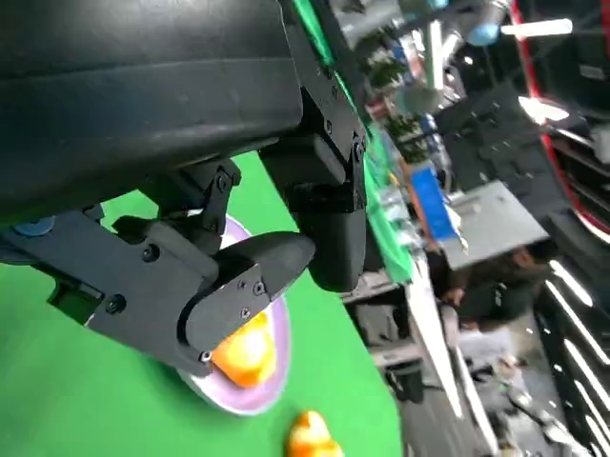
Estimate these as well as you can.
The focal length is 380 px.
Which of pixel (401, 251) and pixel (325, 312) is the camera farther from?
Pixel (401, 251) is farther.
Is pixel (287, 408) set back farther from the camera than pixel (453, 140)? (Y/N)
N.
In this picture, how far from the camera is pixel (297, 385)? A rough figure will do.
Roughly 46 centimetres from the viewpoint.
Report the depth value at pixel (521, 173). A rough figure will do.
Depth: 212 centimetres.
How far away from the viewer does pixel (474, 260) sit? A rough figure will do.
I'd estimate 135 centimetres.
